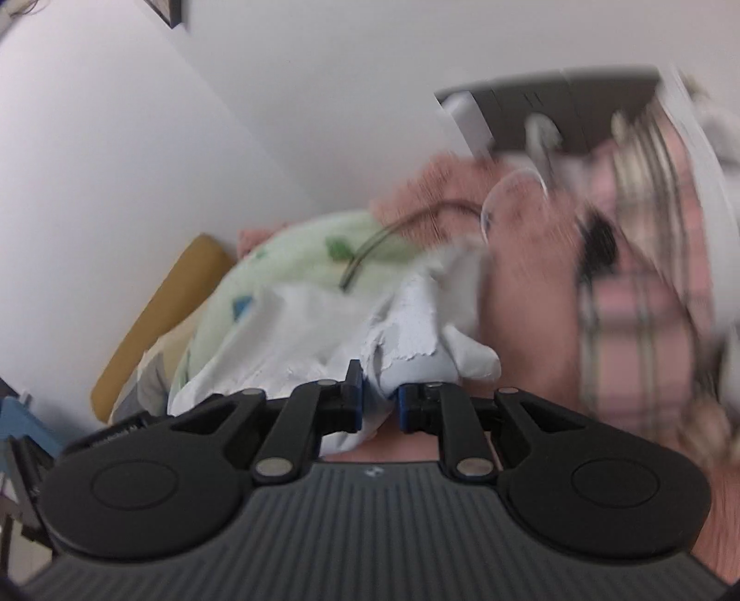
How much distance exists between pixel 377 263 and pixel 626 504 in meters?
0.36

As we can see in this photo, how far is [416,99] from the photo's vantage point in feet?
1.30

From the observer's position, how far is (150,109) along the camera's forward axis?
0.80m

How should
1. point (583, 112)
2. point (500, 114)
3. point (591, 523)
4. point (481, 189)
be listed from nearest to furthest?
point (591, 523)
point (583, 112)
point (500, 114)
point (481, 189)

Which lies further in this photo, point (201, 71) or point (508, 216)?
point (201, 71)

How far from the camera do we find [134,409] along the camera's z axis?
2.305 feet

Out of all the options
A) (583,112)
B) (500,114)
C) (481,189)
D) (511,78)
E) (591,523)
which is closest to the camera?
(591,523)

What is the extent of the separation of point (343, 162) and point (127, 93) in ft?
2.65

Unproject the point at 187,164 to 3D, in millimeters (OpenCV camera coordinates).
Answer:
(-593, -402, 910)

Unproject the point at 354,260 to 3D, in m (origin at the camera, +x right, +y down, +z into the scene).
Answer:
(-0.026, -0.037, 0.400)

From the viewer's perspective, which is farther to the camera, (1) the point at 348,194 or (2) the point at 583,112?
(1) the point at 348,194

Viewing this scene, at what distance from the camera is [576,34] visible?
182 millimetres

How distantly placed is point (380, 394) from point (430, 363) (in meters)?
0.02

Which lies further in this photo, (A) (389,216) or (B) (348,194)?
(B) (348,194)

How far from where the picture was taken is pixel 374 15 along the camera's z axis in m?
0.31

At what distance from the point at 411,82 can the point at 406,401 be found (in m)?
0.41

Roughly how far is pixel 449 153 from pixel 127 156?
100.4cm

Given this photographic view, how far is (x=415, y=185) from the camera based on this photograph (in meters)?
0.42

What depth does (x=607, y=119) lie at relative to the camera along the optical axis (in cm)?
19.9

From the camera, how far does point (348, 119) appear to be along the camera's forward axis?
21.65 inches

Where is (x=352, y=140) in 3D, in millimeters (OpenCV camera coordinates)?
(-45, -285, 603)

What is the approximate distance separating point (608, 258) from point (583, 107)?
0.17m

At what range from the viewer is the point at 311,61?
468 millimetres
